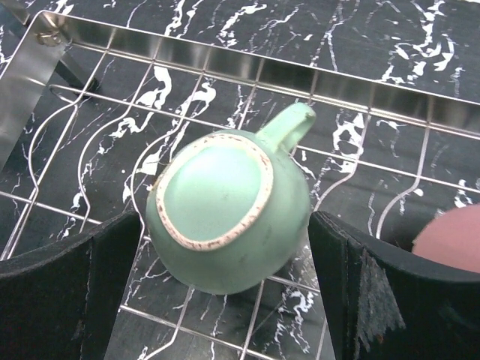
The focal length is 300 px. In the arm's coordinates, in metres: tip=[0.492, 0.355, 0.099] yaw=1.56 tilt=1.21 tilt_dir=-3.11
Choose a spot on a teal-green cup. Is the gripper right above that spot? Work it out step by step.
Teal-green cup: at (225, 214)
Going straight down, the gripper lands at: (224, 215)
Offset right in the image: about 0.004 m
Offset up in the image: about -0.007 m
Image right, in the arm's axes = (cos(yaw), sin(yaw)) = (cos(1.56), sin(1.56)) = (0.011, 1.000)
Image up, in the arm's axes = (-sin(yaw), cos(yaw)) = (-1.000, 0.011)
Move = offset right * image right + offset up * image up = 0.004 * (0.011, 1.000) + (-0.007) * (-1.000, 0.011) = (0.007, 0.004) m
Target = tip + move = (0.492, 0.355) + (0.007, 0.004) = (0.499, 0.359) m
Length of the move = sqrt(0.007^2 + 0.004^2) = 0.008 m
Lined up (within 0.02 m)? 0.008 < 0.02, so yes
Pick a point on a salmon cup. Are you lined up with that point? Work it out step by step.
Salmon cup: at (454, 237)
Going straight down, the gripper lands at: (224, 215)
Offset right in the image: about 0.112 m
Offset up in the image: about -0.013 m
Image right, in the arm's axes = (cos(yaw), sin(yaw)) = (cos(1.56), sin(1.56)) = (0.011, 1.000)
Image up, in the arm's axes = (-sin(yaw), cos(yaw)) = (-1.000, 0.011)
Move = offset right * image right + offset up * image up = 0.112 * (0.011, 1.000) + (-0.013) * (-1.000, 0.011) = (0.014, 0.112) m
Target = tip + move = (0.492, 0.355) + (0.014, 0.112) = (0.506, 0.467) m
Length of the move = sqrt(0.014^2 + 0.112^2) = 0.113 m
Lined up (within 0.02 m)? 0.113 >= 0.02, so no
